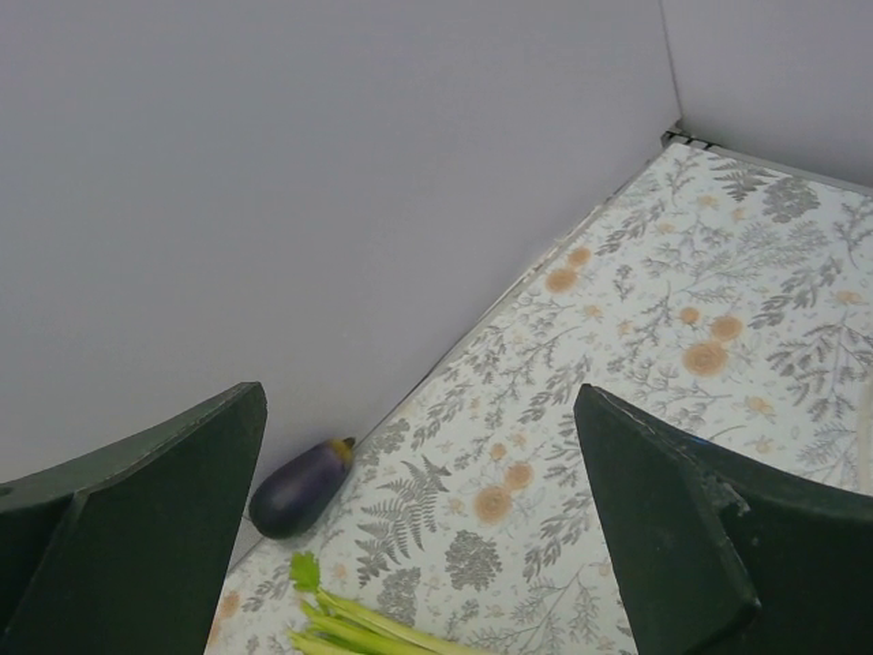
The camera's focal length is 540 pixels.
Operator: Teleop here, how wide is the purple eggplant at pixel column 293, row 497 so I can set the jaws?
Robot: 7.0 cm
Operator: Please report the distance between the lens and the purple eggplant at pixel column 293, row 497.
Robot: 61.9 cm
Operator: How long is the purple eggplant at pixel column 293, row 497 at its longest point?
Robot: 14.9 cm
